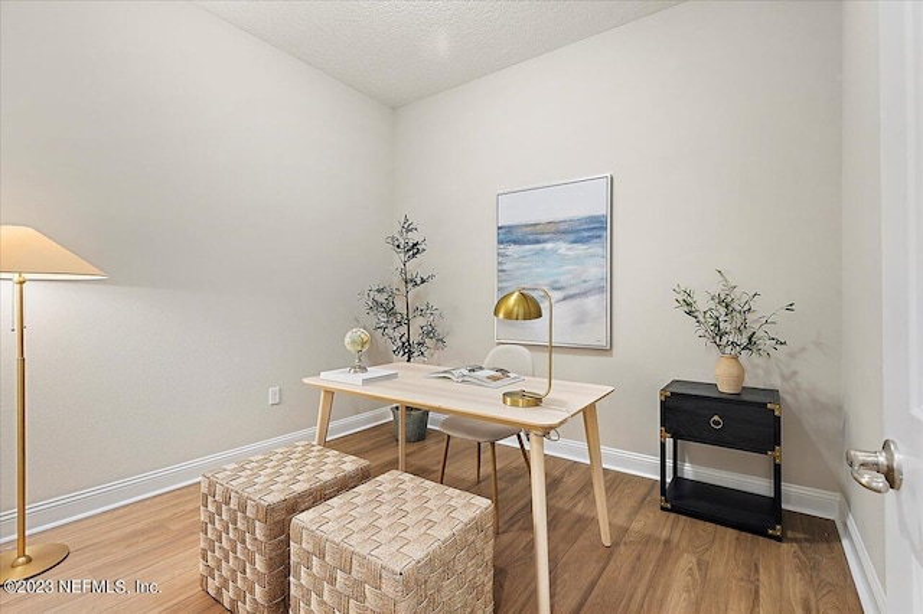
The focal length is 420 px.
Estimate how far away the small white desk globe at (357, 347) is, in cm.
220.5
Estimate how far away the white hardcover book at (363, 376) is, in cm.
214.4
